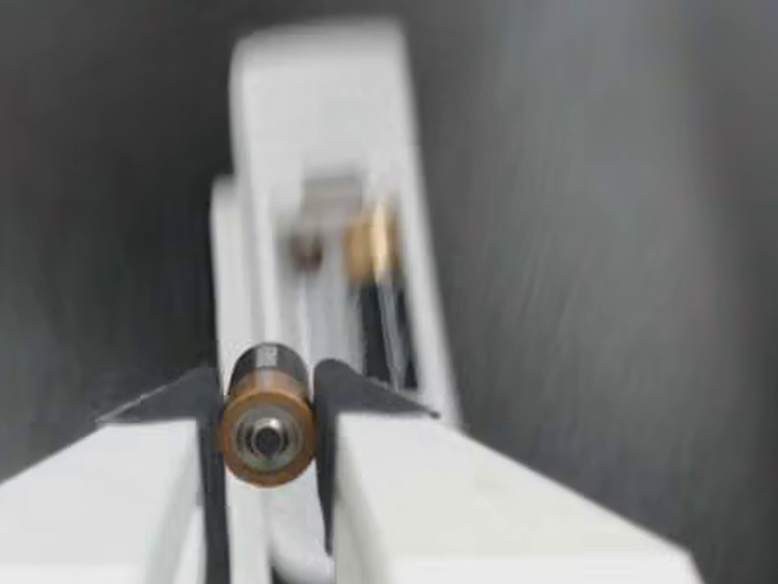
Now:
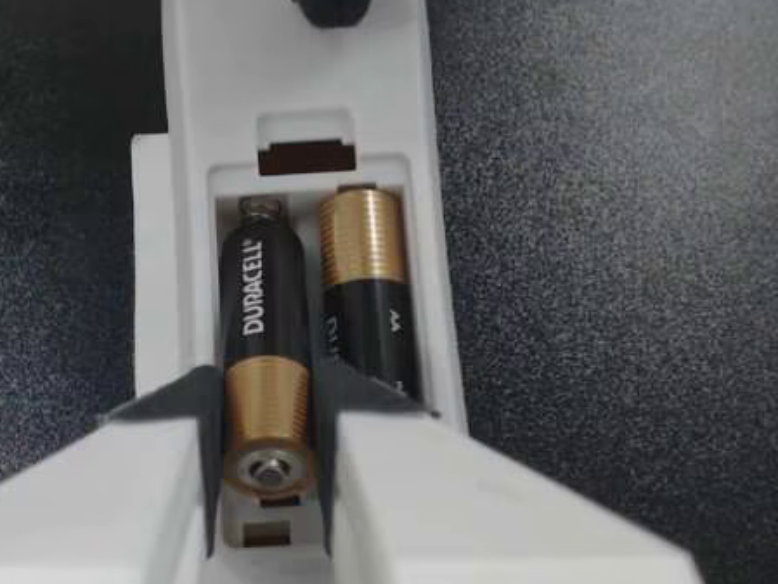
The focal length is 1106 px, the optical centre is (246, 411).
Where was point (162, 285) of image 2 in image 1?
[239, 288]
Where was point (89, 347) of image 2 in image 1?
[191, 331]
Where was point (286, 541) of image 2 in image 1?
hidden
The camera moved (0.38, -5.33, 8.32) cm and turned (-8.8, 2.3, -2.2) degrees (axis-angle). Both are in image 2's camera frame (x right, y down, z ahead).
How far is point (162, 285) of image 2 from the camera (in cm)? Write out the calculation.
Match in image 1: (239, 288)
Lens distortion: small
Without the rotation = (239, 288) rotated by (8.8, -2.3, 2.2) degrees = (202, 110)
Shift in y = 110 - 285 = -175 px
Pixels from centre = 110 - 411 = -301 px
Depth = (focal length * move down - pixels from centre * move ahead) / shift = (1106 * (-5.33) - (-301) * 8.32) / (-175) = (-5894.98 - (-2504.32)) / (-175) = -3390.66 / (-175) = 19.4 cm
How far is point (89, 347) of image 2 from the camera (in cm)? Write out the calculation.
Match in image 1: (191, 331)
Lens distortion: small
Without the rotation = (191, 331) rotated by (8.8, -2.3, 2.2) degrees = (151, 153)
Shift in y = 153 - 347 = -194 px
Pixels from centre = 153 - 411 = -258 px
Depth = (focal length * move down - pixels from centre * move ahead) / shift = (1106 * (-5.33) - (-258) * 8.32) / (-194) = (-5894.98 - (-2146.56)) / (-194) = -3748.42 / (-194) = 19.3 cm
